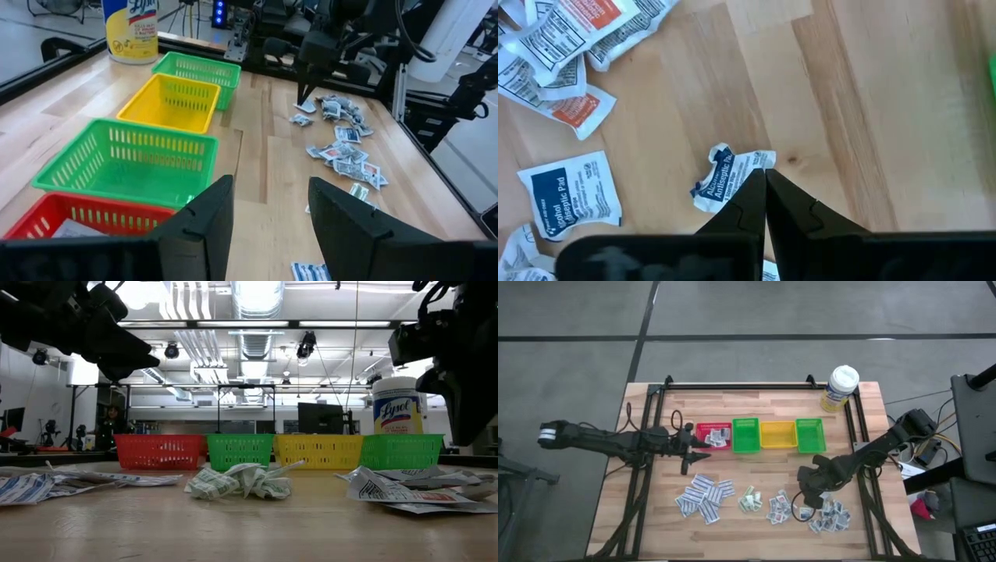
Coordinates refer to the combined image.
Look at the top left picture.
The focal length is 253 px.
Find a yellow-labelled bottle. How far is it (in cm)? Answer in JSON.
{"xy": [131, 29], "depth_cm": 52.1}
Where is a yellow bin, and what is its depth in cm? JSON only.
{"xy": [168, 102], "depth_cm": 44.8}
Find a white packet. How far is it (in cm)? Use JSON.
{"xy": [73, 229], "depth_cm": 21.8}
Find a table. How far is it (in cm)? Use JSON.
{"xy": [265, 156], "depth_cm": 39.8}
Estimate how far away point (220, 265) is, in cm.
7.8
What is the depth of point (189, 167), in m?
0.332
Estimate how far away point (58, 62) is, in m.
0.475
